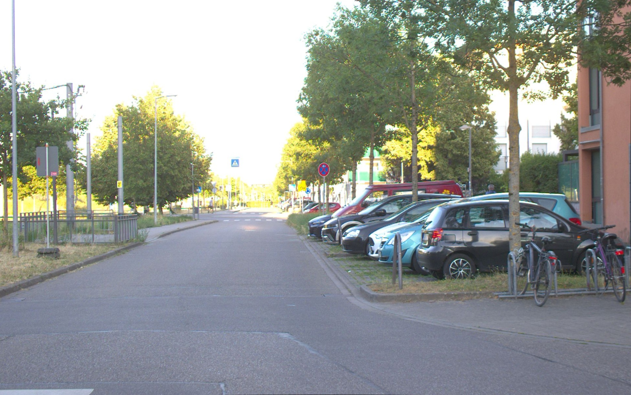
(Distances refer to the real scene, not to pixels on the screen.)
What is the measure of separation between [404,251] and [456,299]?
17.9 feet

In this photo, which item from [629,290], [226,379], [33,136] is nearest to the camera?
[226,379]

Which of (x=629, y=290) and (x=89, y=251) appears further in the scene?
(x=89, y=251)

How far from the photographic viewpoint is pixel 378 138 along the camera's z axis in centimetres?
4321

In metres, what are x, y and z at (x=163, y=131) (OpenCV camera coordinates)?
(-10.21, -4.17, 76.77)

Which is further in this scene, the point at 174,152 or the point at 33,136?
the point at 174,152

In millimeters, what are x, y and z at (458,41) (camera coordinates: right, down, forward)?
(2236, -2315, 17344)

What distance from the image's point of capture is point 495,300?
1724 cm

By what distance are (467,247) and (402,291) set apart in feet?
7.92

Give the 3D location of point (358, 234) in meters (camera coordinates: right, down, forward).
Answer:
(1.13, 1.01, 28.20)

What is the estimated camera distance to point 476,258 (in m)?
20.3

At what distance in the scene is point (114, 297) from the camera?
18.9 m

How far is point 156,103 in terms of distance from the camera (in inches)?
3086

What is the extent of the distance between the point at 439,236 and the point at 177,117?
194ft

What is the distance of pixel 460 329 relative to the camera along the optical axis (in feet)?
46.8

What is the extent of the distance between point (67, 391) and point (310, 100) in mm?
42206

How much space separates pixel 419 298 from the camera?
1729 cm

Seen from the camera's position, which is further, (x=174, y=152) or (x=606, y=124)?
(x=174, y=152)

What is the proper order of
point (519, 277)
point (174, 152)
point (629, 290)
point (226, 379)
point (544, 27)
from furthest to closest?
1. point (174, 152)
2. point (544, 27)
3. point (519, 277)
4. point (629, 290)
5. point (226, 379)

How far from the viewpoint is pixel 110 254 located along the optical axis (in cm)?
3148

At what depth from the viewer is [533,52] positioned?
16.9 metres

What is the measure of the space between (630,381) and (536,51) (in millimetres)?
7941

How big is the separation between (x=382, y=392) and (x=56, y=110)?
76.6 feet
